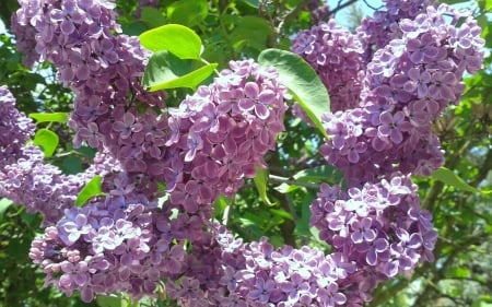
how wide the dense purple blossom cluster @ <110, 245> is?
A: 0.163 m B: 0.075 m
B
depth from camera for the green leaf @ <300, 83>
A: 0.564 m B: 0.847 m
B
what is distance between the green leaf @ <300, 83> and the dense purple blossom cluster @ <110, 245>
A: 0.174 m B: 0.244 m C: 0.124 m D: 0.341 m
A
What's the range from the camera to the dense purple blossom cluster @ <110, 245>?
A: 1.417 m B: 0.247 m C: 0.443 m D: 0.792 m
D
